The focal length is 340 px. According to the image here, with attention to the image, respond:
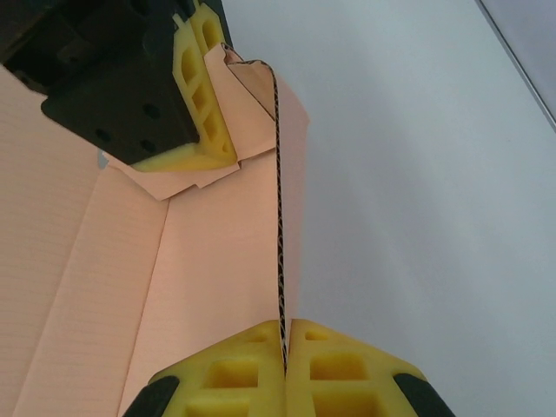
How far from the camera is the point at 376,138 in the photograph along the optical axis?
318 millimetres

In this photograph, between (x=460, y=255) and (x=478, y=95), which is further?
(x=478, y=95)

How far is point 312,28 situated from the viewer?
13.23 inches

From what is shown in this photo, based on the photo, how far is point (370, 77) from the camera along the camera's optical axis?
13.35 inches

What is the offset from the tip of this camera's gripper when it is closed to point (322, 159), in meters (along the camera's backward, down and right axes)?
(-0.200, -0.077, 0.036)

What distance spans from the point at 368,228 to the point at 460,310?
4.18 inches

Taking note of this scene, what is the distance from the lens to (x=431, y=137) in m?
0.34

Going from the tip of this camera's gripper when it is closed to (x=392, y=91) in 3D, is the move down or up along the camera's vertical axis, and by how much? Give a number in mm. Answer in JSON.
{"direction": "up", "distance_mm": 153}

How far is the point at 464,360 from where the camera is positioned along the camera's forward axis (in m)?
0.28

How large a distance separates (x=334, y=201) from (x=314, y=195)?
0.060 feet

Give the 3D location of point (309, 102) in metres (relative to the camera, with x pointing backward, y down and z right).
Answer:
(-0.307, -0.095, 0.027)

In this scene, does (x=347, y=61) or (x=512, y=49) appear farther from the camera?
(x=512, y=49)

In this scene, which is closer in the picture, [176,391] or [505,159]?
[176,391]

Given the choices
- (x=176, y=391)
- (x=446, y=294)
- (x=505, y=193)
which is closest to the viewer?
(x=176, y=391)

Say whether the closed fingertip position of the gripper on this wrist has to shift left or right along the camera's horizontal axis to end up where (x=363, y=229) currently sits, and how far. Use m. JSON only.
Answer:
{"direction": "right", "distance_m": 0.069}

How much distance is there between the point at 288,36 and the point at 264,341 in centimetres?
31.4

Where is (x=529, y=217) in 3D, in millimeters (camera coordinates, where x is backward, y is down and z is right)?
(-345, 10, 257)

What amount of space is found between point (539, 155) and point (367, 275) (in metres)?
0.27

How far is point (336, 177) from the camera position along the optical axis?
0.957 feet

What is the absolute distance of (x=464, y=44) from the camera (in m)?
0.40

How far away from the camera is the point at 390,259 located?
283mm

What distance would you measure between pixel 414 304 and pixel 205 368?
0.819 feet

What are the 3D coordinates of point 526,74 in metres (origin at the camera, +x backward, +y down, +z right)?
(-0.403, -0.160, 0.297)

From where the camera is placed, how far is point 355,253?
0.904 ft

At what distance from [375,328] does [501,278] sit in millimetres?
144

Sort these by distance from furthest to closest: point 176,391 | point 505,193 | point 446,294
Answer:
point 505,193 > point 446,294 > point 176,391

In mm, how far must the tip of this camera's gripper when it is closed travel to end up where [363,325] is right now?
185
